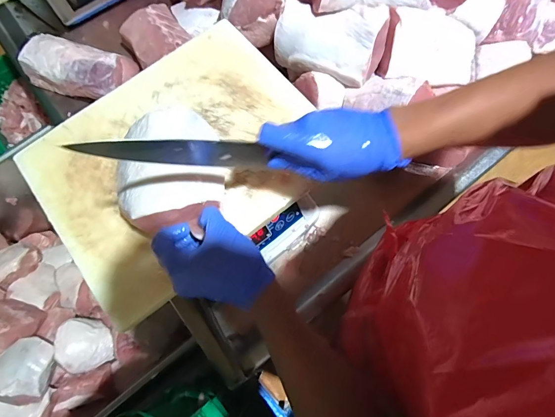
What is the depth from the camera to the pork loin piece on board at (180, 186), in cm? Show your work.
Edge pixels: (152, 110), (152, 237)
Actual span parallel to the image plane: about 15.6 cm
Span in the image = 237 - 110 = 127 px
Focal length: about 340 px
Depth = focal length * actual span / span in the image = 340 * 15.6 / 127 = 41.8 cm
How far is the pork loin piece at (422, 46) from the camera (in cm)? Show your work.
Edge pixels: (384, 50), (475, 50)
Actual span parallel to the image plane: about 15.9 cm
Span in the image = 475 - 384 = 91 px
Depth = focal length * actual span / span in the image = 340 * 15.9 / 91 = 59.4 cm
